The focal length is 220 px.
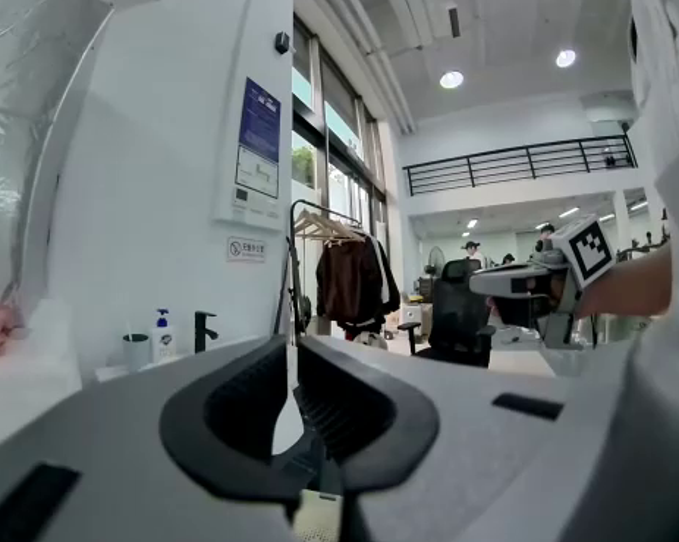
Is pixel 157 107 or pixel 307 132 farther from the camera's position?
pixel 307 132

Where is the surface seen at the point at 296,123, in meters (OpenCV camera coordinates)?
(-0.356, -1.393, 1.770)

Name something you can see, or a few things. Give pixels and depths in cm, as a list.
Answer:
- clothes rack (345, 279): 180.6 cm

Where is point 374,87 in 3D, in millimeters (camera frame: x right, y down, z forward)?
(861, -3465, 3422)

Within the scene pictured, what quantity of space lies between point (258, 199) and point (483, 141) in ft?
18.755

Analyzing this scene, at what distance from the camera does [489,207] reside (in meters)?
4.558

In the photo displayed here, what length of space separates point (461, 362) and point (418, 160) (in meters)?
4.954

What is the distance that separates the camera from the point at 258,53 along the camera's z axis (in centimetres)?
87.7

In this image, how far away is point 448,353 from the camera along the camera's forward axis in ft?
5.876

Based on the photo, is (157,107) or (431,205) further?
(431,205)

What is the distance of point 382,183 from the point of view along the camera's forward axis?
4.379 metres

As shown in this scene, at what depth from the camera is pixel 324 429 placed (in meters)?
0.093

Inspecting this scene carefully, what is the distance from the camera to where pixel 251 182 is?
934 mm

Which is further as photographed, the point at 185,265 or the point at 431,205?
the point at 431,205

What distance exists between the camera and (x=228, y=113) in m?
0.769

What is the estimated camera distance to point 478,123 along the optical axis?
169.75 inches

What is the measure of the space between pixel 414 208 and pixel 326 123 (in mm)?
3673

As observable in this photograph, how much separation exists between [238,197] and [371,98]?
4.306m
